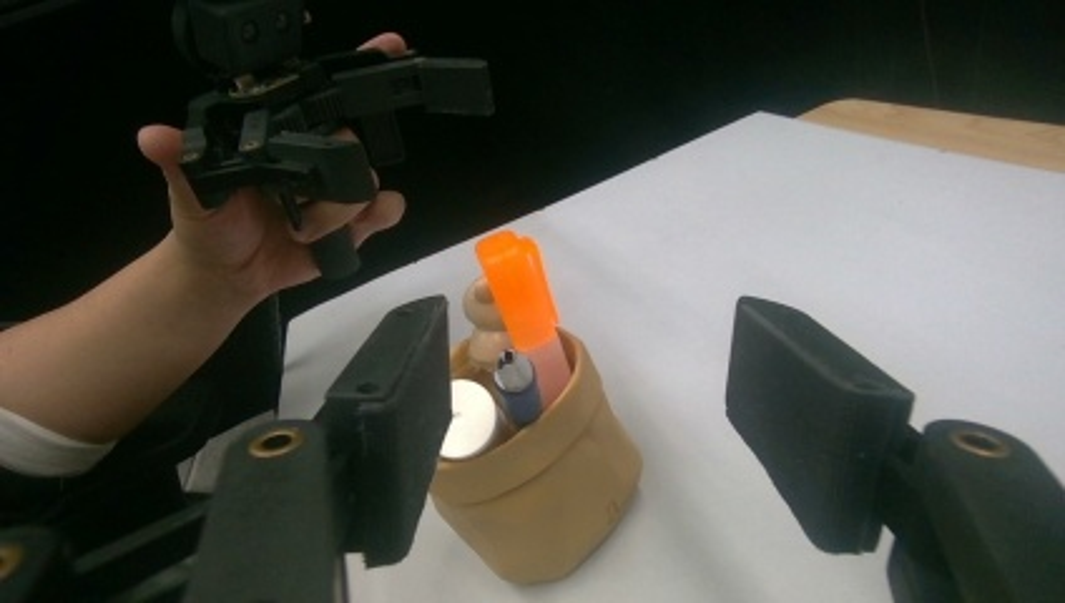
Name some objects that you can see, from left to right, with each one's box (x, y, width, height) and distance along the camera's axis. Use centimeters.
1. tan pen holder: [430, 332, 213, 251]; 18.6 cm
2. white cylindrical object: [440, 379, 62, 81]; 17.1 cm
3. wooden peg doll: [462, 276, 50, 96]; 21.5 cm
4. orange highlighter: [475, 231, 95, 179]; 17.5 cm
5. blue pen: [495, 349, 48, 78]; 13.6 cm

